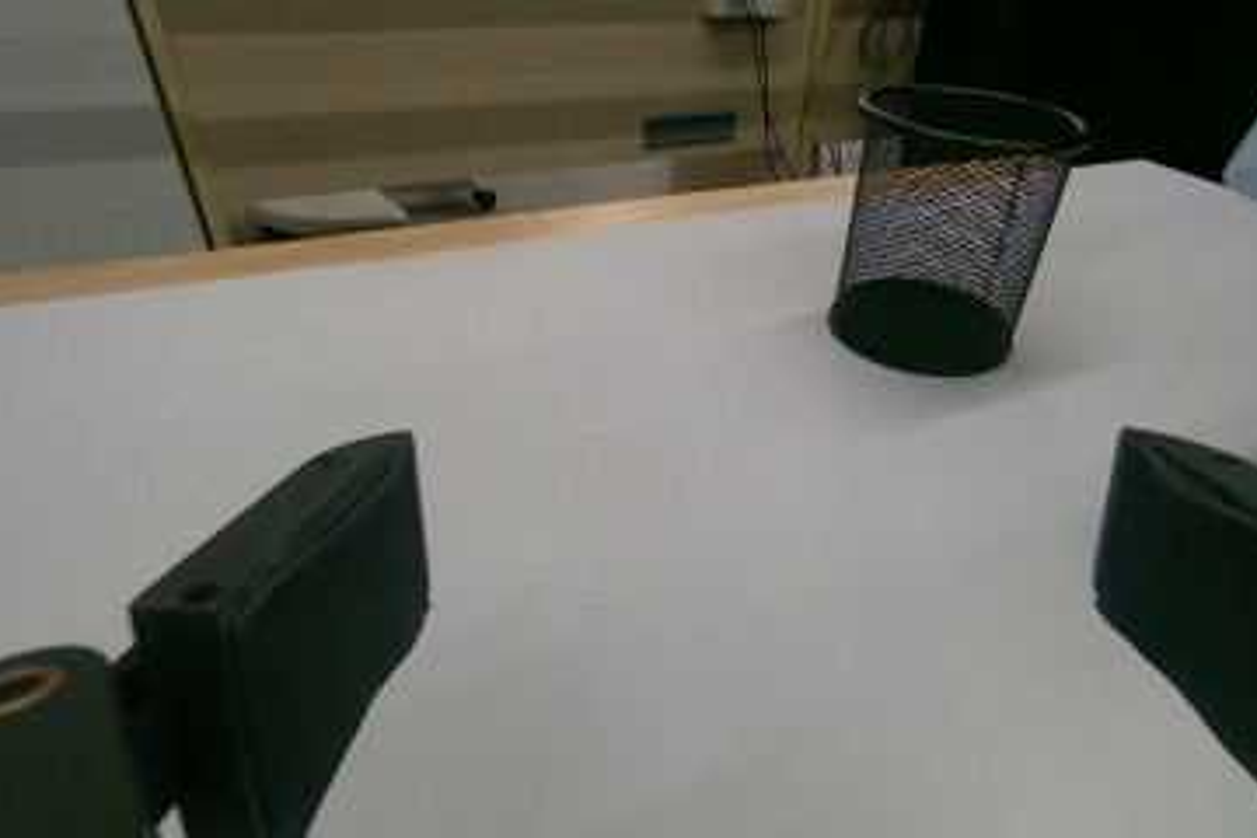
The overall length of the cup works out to 0.124 m.
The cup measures 0.074 m across.
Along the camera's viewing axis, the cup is 0.266 m out.
